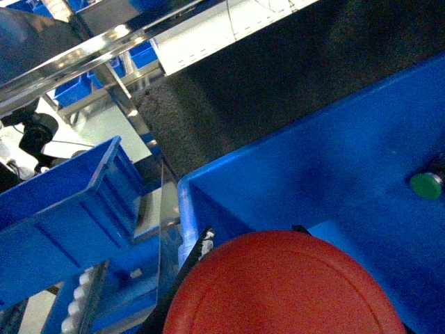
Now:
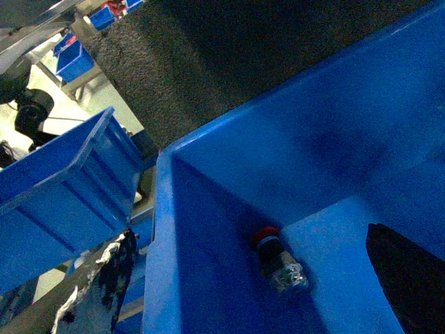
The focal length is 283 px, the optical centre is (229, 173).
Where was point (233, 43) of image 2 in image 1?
[240, 102]
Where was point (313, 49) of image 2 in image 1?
[297, 108]
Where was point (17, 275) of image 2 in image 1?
[23, 289]
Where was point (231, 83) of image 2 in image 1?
[236, 129]
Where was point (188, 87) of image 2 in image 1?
[205, 132]
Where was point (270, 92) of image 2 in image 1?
[265, 138]
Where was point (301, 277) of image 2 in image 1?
hidden
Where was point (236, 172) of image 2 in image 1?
[237, 197]
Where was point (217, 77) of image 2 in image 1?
[227, 125]
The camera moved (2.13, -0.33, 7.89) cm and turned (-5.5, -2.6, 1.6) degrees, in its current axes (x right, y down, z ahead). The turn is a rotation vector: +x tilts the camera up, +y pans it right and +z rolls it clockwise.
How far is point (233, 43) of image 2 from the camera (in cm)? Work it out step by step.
In image 1: (240, 102)
Lens distortion: small
Corrected for the turn = (240, 102) rotated by (5.5, 2.6, -1.6) degrees = (251, 72)
Disparity in y = 72 − 43 = 29 px
Pixels from centre = 72 − 173 = -101 px
Depth = (focal length × move down − pixels from centre × move ahead) ÷ disparity = (283 × (-0.33) − (-101) × 7.89) ÷ 29 = (-93.39 − (-796.89)) ÷ 29 = 703.5 ÷ 29 = 24.3 cm
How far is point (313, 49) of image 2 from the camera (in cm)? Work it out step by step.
In image 1: (297, 108)
Lens distortion: small
Corrected for the turn = (297, 108) rotated by (5.5, 2.6, -1.6) degrees = (311, 76)
Disparity in y = 76 − 49 = 27 px
Pixels from centre = 76 − 173 = -97 px
Depth = (focal length × move down − pixels from centre × move ahead) ÷ disparity = (283 × (-0.33) − (-97) × 7.89) ÷ 27 = (-93.39 − (-765.33)) ÷ 27 = 671.94 ÷ 27 = 24.9 cm
